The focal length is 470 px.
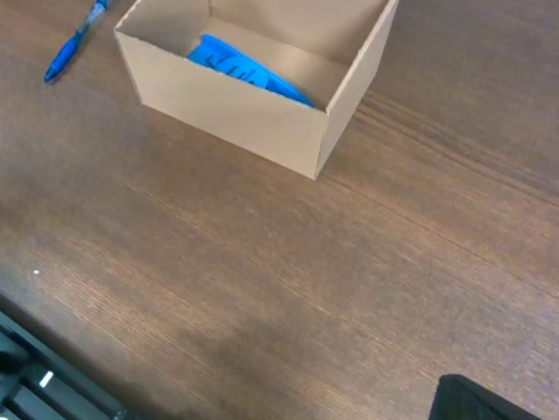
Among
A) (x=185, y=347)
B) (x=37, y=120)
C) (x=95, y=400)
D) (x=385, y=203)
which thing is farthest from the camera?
(x=37, y=120)

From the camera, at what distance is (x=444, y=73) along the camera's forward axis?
1.598 ft

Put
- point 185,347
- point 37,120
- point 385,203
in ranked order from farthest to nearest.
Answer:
point 37,120, point 385,203, point 185,347

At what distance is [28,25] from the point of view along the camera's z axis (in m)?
0.512

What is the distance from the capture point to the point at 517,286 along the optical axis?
0.402 m

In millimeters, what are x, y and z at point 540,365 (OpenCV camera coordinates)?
(192, 116, 379)

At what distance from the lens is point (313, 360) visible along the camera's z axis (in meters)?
0.374

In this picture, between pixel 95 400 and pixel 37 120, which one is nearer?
pixel 95 400

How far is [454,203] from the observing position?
431mm

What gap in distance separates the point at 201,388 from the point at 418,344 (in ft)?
0.562

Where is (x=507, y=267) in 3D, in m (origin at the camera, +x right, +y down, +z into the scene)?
(0.181, 0.047, 0.408)

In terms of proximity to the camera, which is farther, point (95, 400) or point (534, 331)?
point (534, 331)

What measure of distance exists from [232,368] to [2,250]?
9.33 inches

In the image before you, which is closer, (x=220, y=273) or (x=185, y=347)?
(x=185, y=347)

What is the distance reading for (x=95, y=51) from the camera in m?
0.496

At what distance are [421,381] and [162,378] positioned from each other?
19.8 centimetres

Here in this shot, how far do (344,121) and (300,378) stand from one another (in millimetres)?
222

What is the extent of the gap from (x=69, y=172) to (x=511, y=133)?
412 mm

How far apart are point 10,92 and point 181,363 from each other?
1.125 feet

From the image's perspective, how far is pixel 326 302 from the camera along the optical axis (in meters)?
0.393

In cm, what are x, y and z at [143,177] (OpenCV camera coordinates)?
(-12.9, -3.1, 43.6)

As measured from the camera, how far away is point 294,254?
16.08 inches

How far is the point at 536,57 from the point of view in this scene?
0.496 meters
